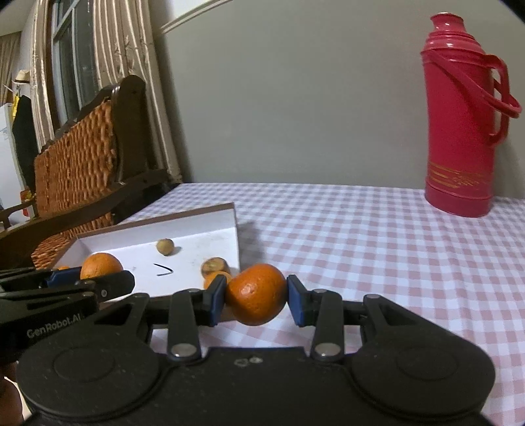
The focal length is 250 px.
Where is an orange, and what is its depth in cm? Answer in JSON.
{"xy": [256, 295], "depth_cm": 12.2}
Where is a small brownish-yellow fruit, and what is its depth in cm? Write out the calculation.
Pixel: (216, 263)
Opposite edges: (200, 269), (227, 264)
Span in pixels = √((227 − 200)² + (269 − 264)²) = 27 px
True span ≈ 3.3 cm
Distance = focal length × true span ÷ span in pixels = 250 × 3.3 ÷ 27 = 30.6 cm
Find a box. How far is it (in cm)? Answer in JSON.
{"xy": [205, 232], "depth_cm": 41.3}
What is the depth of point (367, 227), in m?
0.351
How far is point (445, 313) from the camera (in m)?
0.176
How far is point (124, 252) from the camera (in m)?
0.393
